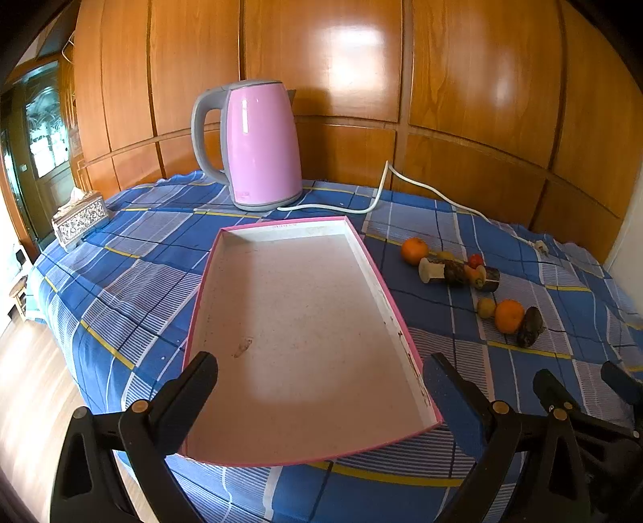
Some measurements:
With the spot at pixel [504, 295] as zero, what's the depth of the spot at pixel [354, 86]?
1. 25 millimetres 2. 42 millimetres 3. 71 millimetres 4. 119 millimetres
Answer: 4
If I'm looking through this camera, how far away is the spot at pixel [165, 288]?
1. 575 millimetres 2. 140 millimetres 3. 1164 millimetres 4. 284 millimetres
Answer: 4
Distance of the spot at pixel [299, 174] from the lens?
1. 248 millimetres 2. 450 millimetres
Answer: 2
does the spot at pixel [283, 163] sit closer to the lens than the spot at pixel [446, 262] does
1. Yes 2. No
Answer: 2
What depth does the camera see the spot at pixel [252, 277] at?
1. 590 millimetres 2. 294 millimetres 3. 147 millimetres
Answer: 2
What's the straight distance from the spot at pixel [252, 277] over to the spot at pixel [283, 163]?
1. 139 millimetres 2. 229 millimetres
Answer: 2
